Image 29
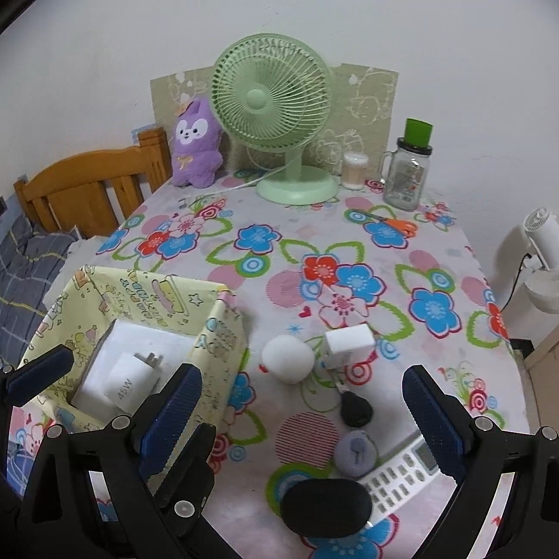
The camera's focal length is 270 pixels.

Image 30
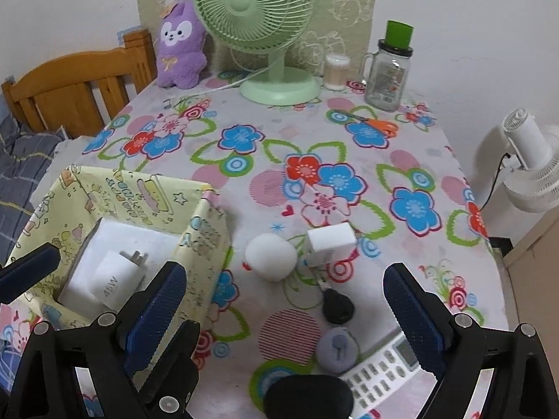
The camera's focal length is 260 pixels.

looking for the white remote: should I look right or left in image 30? Right.
